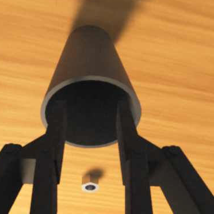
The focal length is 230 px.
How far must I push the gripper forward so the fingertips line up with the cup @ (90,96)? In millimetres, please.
60
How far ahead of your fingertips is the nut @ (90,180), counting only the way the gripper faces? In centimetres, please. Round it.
10
